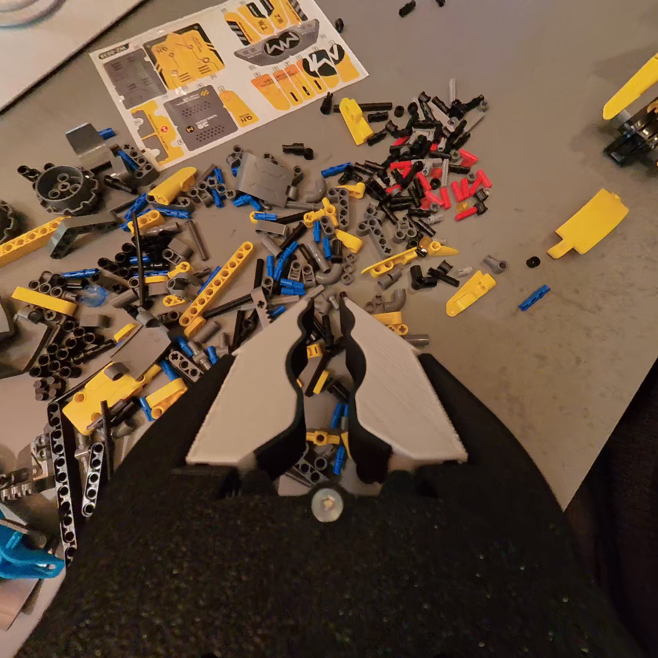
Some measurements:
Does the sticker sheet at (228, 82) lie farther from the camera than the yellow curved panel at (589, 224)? yes
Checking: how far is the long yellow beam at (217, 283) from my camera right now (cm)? 18.9 cm, roughly.
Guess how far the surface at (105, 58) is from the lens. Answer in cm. Its depth is about 22.7 cm.
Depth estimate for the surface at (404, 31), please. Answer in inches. I'd estimate 9.4 in.
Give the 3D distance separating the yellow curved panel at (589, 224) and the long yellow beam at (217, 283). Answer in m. 0.260 m or so.
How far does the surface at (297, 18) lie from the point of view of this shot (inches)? The surface at (297, 18) sits about 9.4 in away.
